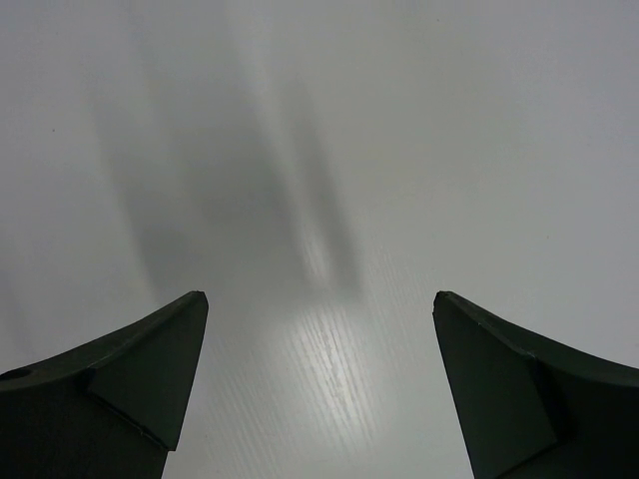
The distance between the lens and pixel [240, 62] is 28 cm.
In this image, the depth of pixel [335, 26] is roughly 29 cm.
Pixel [232, 35] is at a depth of 28 cm.
From the viewpoint of this photo, pixel [448, 246] is 30 cm away.
Along the camera's viewing axis, pixel [78, 84] is 26 cm out.
The actual distance between pixel [448, 246] and pixel [232, 35] is close to 22 cm.
